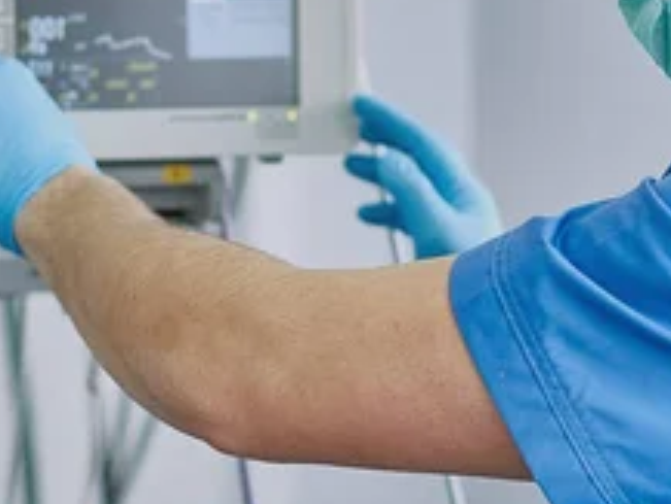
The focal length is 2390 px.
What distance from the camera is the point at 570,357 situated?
135cm

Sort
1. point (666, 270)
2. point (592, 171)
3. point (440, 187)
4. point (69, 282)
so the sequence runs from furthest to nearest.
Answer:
point (592, 171) > point (440, 187) > point (69, 282) > point (666, 270)

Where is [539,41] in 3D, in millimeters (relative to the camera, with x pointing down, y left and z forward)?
(-267, -259, 3093)

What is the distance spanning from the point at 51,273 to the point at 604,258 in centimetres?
48

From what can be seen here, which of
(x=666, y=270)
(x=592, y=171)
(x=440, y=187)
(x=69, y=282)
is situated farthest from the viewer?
(x=592, y=171)

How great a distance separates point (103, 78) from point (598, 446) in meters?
0.90

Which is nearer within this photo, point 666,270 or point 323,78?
point 666,270

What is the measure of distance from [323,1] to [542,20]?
0.96m

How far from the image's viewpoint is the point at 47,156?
178cm

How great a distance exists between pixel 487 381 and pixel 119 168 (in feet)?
2.86

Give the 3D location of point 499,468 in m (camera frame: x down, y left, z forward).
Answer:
(0.13, -0.09, 1.39)

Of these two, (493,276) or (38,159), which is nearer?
(493,276)

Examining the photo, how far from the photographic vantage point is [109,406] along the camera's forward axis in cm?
303

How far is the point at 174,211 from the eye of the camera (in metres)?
2.21

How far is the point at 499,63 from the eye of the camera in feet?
10.5

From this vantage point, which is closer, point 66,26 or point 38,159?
point 38,159

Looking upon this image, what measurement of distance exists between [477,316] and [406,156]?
2.51 feet

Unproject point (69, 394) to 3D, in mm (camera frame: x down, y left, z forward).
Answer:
(180, 337, 3012)

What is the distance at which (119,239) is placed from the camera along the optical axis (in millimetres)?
1594

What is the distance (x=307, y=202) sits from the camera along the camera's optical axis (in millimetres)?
3125

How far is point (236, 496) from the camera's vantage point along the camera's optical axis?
121 inches

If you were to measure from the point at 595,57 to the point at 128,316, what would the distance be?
60.6 inches

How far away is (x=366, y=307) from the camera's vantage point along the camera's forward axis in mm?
1404
